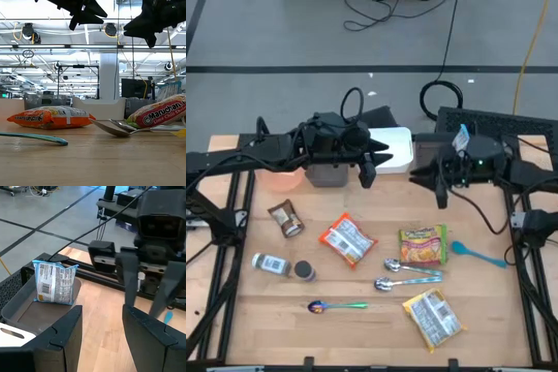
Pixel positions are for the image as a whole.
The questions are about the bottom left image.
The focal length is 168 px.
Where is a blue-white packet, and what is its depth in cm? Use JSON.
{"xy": [54, 282], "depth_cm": 45.1}
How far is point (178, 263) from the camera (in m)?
0.181
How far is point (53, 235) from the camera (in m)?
2.608
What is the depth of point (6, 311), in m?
0.386
